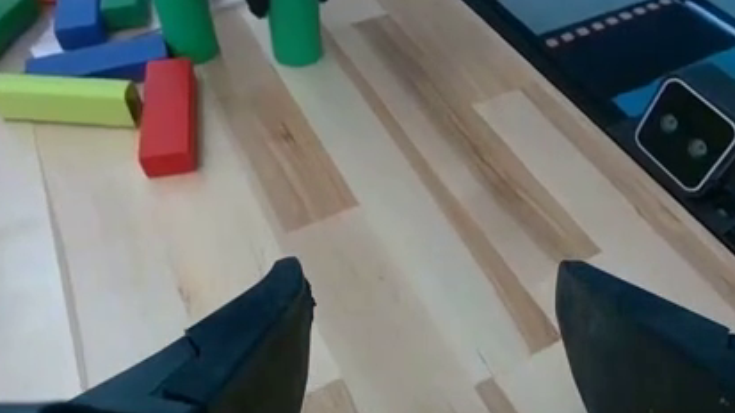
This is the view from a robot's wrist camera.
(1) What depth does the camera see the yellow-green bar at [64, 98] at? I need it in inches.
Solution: Roughly 11.5 inches.
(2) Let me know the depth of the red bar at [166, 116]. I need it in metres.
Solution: Roughly 0.292 metres.
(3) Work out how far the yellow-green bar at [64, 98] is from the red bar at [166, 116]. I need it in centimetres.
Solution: Roughly 5.2 centimetres.
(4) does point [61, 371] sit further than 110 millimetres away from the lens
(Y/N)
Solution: Y.
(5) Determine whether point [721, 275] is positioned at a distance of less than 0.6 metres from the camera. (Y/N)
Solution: Y.
